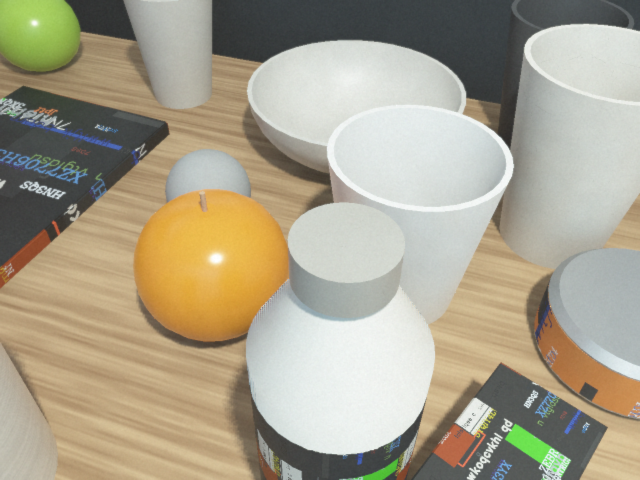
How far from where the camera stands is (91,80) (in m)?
0.499

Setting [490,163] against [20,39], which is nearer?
[490,163]

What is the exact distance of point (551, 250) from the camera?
0.332 meters

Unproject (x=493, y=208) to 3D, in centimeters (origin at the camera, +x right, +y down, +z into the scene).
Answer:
(7.6, -1.4, 25.6)

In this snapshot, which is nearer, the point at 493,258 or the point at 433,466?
the point at 433,466

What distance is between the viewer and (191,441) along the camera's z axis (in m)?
0.261

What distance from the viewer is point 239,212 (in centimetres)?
27.1

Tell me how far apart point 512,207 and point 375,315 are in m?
0.210

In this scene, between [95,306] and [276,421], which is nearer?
[276,421]

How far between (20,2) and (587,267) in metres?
0.455

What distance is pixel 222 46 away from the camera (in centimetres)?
86.2

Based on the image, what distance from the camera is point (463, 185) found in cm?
30.2

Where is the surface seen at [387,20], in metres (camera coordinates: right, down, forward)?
(0.087, -0.283, 0.757)

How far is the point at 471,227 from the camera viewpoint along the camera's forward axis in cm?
25.3

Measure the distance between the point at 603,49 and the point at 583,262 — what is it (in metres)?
0.119

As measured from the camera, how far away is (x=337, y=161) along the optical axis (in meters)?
0.279

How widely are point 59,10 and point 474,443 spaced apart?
1.495ft
